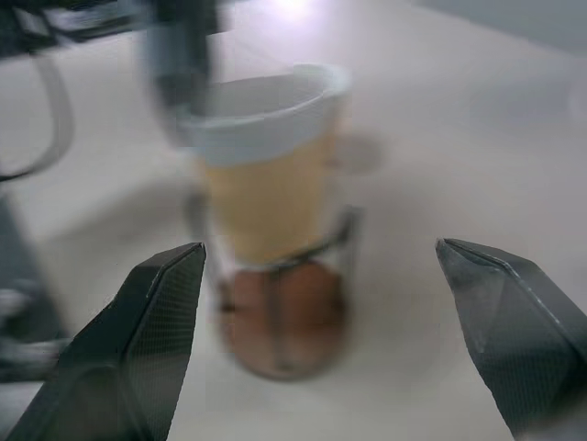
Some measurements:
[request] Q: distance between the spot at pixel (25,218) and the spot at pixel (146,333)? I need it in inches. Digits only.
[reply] 14.2
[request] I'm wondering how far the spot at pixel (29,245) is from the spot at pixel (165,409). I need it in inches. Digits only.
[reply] 13.0
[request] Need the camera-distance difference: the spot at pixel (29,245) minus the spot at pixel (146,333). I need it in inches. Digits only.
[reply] 10.3
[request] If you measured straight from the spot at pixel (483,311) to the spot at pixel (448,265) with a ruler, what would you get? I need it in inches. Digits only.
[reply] 0.8
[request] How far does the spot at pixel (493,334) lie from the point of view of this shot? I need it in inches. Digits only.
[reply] 2.9
